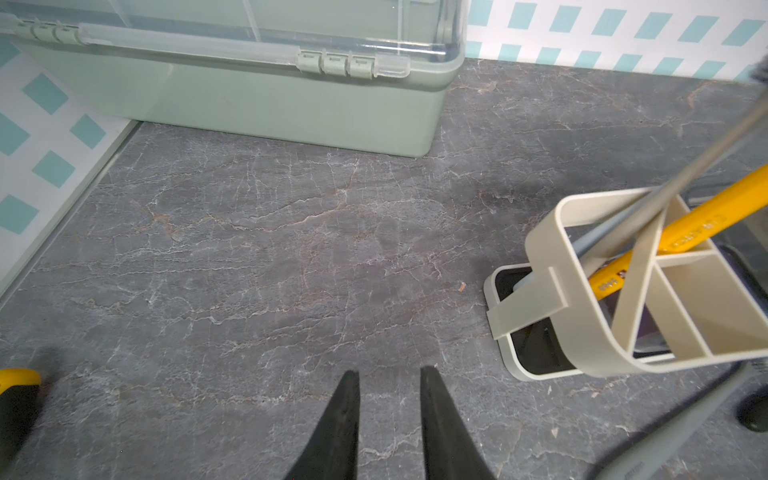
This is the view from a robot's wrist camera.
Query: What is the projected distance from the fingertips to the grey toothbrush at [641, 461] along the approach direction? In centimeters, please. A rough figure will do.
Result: approximately 3cm
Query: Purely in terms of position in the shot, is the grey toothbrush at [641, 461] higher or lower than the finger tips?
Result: lower
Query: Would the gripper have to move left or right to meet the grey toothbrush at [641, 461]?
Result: right
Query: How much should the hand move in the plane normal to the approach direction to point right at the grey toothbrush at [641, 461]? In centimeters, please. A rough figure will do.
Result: 17cm to the right / 12cm down
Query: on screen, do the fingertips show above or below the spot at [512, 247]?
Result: below
